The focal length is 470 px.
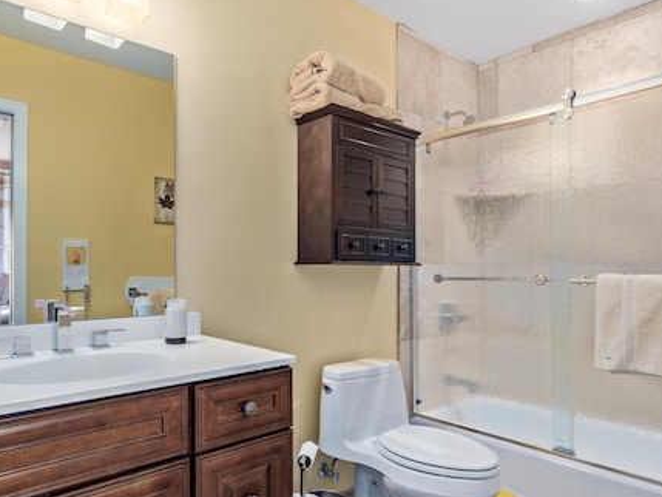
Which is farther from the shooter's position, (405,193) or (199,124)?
(405,193)

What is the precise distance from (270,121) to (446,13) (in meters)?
1.16

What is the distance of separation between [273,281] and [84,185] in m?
0.82

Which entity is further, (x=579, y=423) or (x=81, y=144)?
(x=579, y=423)

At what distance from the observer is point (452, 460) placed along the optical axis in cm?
165

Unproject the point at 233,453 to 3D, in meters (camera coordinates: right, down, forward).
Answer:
(-0.24, 0.51, 1.11)

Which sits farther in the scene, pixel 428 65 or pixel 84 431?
pixel 428 65

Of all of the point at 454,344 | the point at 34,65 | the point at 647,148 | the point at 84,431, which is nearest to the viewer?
the point at 84,431

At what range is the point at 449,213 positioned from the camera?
106 inches

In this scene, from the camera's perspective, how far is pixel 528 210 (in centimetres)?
246

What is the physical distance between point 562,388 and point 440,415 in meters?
0.62

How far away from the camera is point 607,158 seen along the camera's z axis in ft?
7.48

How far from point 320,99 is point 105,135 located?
2.77 feet

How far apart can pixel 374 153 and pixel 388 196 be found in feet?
0.68

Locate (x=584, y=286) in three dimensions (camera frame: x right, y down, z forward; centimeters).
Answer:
(116, 18, 226)

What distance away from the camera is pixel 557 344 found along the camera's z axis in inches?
91.6

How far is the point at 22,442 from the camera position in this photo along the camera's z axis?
0.79 metres

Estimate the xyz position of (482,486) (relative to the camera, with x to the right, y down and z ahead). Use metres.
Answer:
(0.51, 0.82, 1.61)

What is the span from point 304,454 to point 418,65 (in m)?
2.13

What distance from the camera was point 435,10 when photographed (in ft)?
7.98

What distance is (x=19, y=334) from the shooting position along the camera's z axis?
126 centimetres

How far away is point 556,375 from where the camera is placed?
7.59ft

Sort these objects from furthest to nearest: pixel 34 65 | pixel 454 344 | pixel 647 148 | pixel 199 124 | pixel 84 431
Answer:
1. pixel 454 344
2. pixel 647 148
3. pixel 199 124
4. pixel 34 65
5. pixel 84 431
